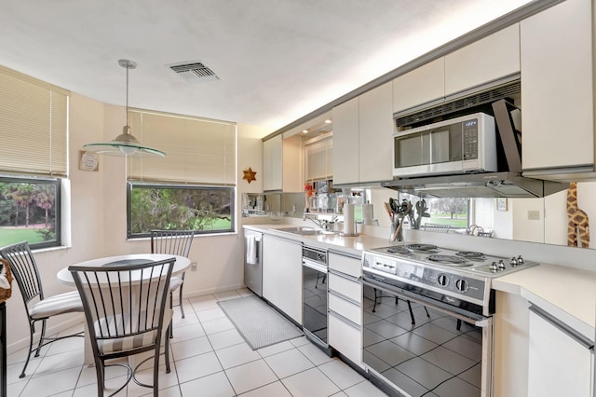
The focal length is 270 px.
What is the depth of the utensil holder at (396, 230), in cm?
235.9
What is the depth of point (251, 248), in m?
3.607
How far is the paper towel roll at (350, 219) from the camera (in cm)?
274.4
